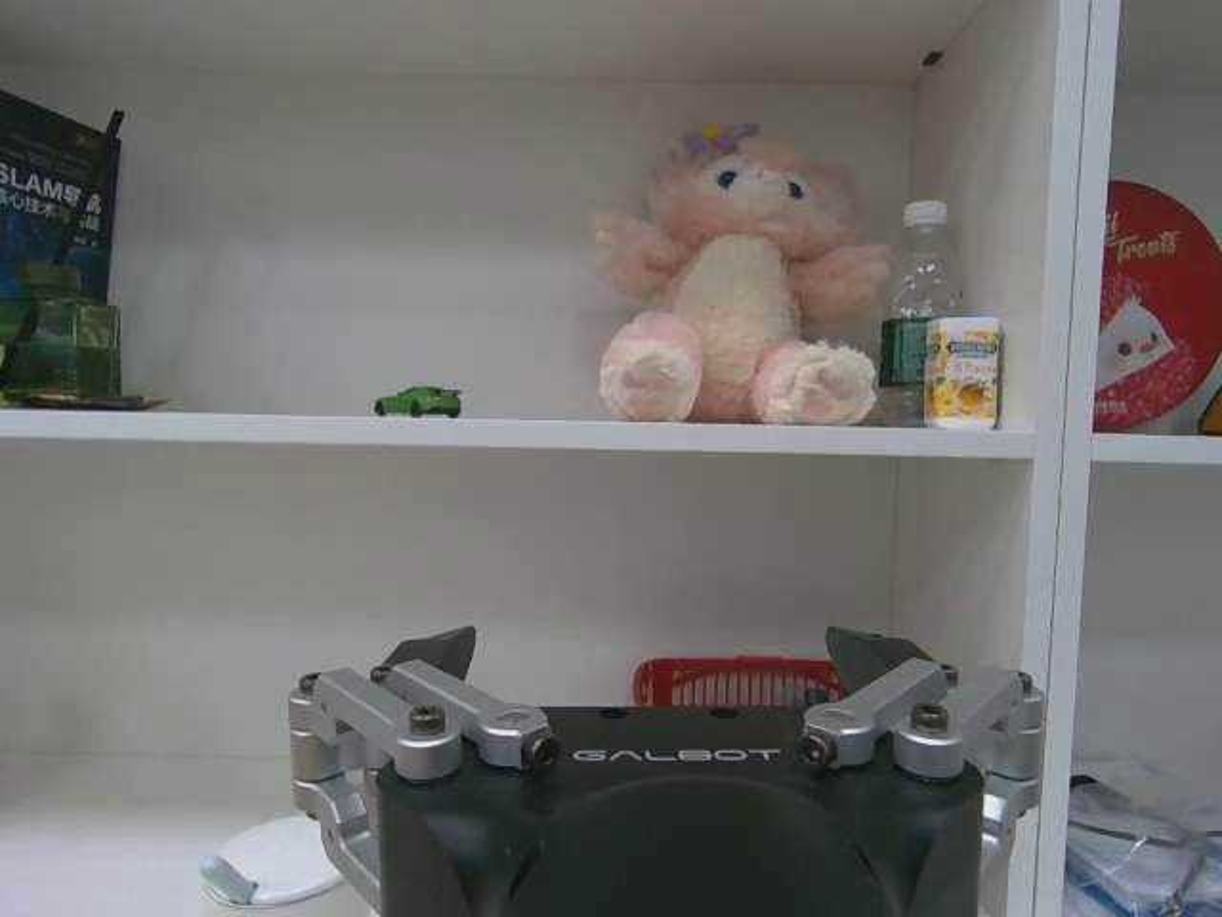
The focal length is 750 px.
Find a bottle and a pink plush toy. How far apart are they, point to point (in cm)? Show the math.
Bottle: pixel (927, 287), depth ≈ 58.9 cm
Pink plush toy: pixel (745, 253), depth ≈ 60.8 cm
Gap across the image ≈ 14.3 cm
Depth gap = 60.8 − 58.9 = 1.9 cm
Total distance = √(gap across the image² + depth gap²) = √(14.3² + 1.9²) = 14.4 cm
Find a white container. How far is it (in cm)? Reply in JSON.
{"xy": [961, 344], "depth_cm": 53.5}
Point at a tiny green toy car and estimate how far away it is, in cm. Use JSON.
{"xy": [422, 400], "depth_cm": 58.0}
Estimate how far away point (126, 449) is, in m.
0.74
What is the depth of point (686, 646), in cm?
75.0
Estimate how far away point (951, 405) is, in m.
0.54
